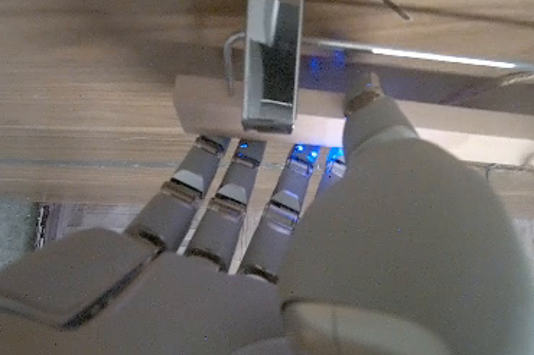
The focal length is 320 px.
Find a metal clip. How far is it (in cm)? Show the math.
Position in the image: (276, 33)
Edges: (244, 36), (300, 39)
Size in the image = sqrt((300 - 244)^2 + (39 - 36)^2) = 56 px
Real size ≈ 1.7 cm
Depth = focal length * real size / size in the image = 320 * 1.7 / 56 = 9.7 cm
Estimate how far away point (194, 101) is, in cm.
12.4
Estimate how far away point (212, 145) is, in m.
0.135
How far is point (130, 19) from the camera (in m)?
0.133
